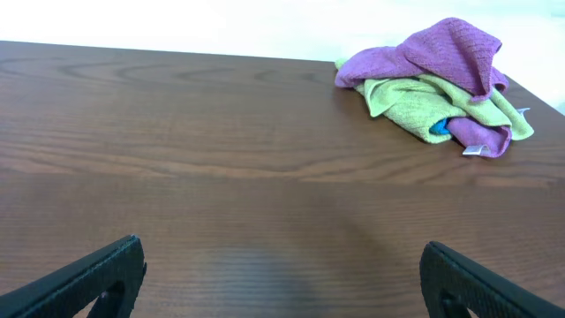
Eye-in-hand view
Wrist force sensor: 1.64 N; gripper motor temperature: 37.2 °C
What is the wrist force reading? 1.64 N
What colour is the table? The table is brown.
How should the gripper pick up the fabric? Pinch a raised fold, then lift.
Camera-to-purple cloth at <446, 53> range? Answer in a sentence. Its depth is about 384 millimetres.
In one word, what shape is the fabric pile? Irregular
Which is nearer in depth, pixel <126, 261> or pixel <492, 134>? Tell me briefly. Closer: pixel <126, 261>
